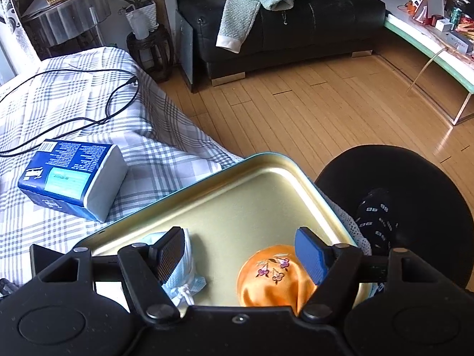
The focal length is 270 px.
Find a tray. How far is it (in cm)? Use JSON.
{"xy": [250, 207], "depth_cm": 30.7}
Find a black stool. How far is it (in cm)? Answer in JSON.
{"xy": [159, 38], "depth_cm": 105.6}
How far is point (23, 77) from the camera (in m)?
0.54
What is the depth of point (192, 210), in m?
0.31
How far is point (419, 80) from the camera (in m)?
1.13
